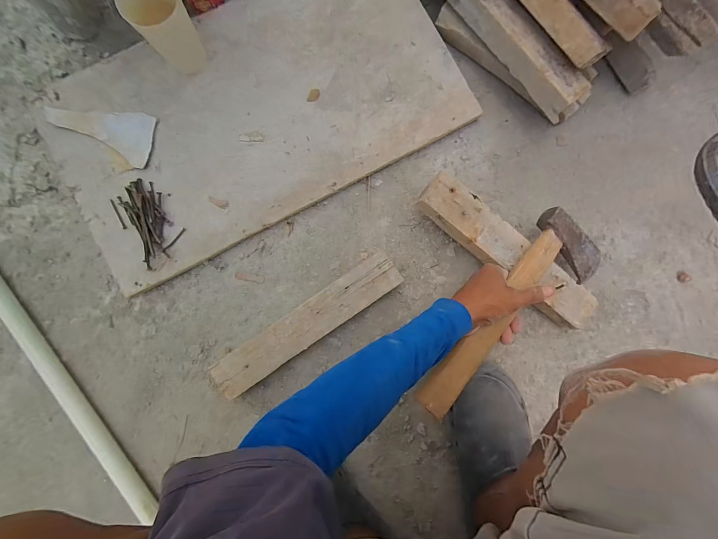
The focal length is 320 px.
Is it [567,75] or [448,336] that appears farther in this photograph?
[567,75]

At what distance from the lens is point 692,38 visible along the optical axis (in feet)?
1.396

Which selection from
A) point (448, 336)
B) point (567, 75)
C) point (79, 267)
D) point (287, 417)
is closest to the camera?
point (287, 417)

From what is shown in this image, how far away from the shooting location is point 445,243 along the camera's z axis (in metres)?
0.510

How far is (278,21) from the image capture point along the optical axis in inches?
20.38

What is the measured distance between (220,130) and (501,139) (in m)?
0.453

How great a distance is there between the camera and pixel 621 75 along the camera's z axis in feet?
1.711

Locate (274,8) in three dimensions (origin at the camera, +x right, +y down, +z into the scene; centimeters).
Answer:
(-13.9, -42.7, 52.1)

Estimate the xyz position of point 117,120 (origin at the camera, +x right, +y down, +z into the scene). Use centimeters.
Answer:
(-37.1, -22.9, 49.0)

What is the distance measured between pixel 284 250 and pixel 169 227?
0.573 feet

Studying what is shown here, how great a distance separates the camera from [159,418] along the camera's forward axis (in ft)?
1.572

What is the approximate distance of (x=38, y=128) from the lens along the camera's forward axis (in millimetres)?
497

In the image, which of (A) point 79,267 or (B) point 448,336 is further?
(A) point 79,267

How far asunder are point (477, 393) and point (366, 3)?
0.629 meters

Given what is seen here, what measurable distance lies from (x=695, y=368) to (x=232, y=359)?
0.457 metres

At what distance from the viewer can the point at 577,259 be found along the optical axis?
0.456 metres

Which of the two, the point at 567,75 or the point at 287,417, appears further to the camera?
the point at 567,75

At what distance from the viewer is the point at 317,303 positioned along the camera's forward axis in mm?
461

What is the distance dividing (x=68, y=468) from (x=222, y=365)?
10.65 inches

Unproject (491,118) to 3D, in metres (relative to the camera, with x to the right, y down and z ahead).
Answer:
(0.217, -0.248, 0.524)

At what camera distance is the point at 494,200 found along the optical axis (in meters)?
0.515

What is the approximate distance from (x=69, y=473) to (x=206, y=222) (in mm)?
411

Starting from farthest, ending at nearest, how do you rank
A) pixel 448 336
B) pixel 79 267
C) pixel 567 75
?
pixel 79 267 → pixel 567 75 → pixel 448 336
